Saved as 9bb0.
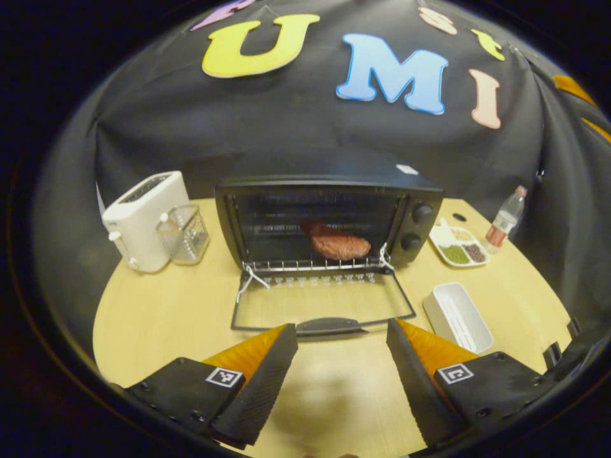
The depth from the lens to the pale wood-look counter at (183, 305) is 11.9 inches.
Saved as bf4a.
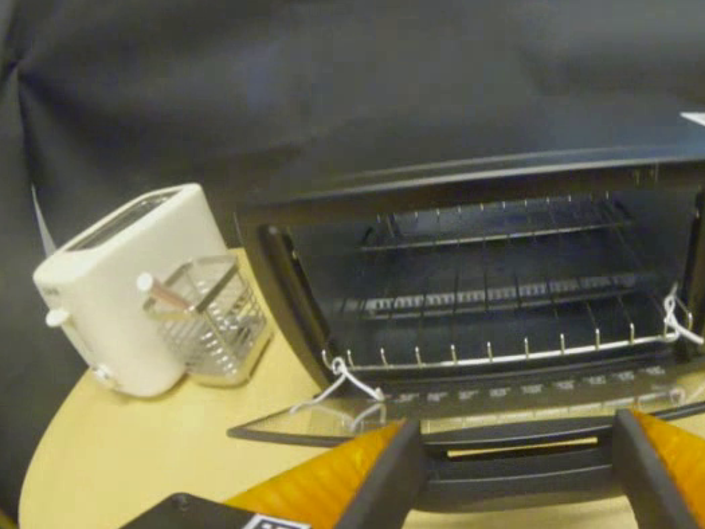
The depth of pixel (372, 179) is 9.0 inches.
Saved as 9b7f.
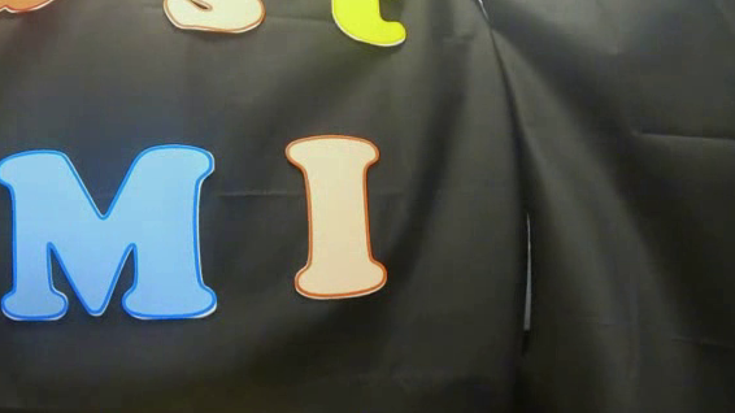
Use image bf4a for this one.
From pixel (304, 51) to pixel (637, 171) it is 18.7 inches.
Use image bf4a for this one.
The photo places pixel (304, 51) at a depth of 19.9 inches.
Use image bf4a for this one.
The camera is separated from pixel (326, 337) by 11.7 inches.
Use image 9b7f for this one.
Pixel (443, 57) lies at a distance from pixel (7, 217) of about 33.0 inches.
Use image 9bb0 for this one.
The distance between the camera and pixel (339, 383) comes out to 7.6 inches.
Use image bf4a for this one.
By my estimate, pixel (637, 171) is 6.8 inches from the camera.
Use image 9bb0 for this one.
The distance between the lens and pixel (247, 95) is 17.1 inches.
